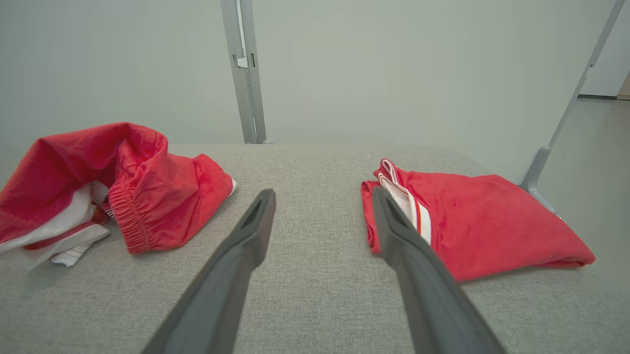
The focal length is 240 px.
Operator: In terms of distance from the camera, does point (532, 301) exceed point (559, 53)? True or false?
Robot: false
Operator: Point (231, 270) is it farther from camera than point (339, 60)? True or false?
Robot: false
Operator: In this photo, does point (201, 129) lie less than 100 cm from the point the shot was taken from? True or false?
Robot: true
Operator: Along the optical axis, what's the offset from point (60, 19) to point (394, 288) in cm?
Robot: -41.5 cm
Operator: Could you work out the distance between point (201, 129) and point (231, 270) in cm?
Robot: 81.5 cm
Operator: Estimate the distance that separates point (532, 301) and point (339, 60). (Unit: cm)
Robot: 66.1 cm
